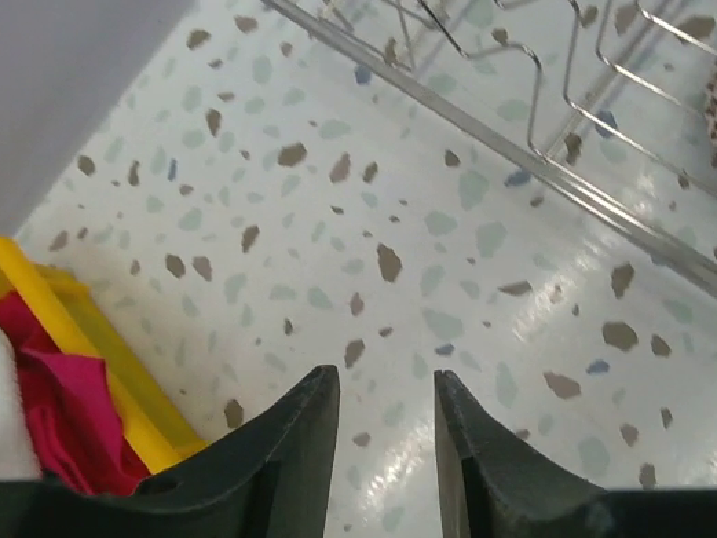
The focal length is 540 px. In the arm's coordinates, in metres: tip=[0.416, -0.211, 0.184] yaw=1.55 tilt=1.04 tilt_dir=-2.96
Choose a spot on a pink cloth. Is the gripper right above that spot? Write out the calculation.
Pink cloth: pixel (73, 423)
Spot straight below the gripper: (487, 380)
Offset right in the picture ≈ -0.223 m
Offset up in the picture ≈ -0.026 m
Picture right, in the arm's axes = (cos(yaw), sin(yaw)) = (cos(1.55), sin(1.55)) = (0.021, 1.000)
Picture up, in the arm's axes = (-sin(yaw), cos(yaw)) = (-1.000, 0.021)
Move = offset right × picture right + offset up × picture up = -0.223 × (0.021, 1.000) + (-0.026) × (-1.000, 0.021) = (0.021, -0.224) m
Goal = tip + move = (0.416, -0.211) + (0.021, -0.224) = (0.437, -0.435) m
Distance to move = √(0.021² + (-0.224)²) = 0.225 m
Lined up (within 0.02 m)? 0.225 ≥ 0.02, so no
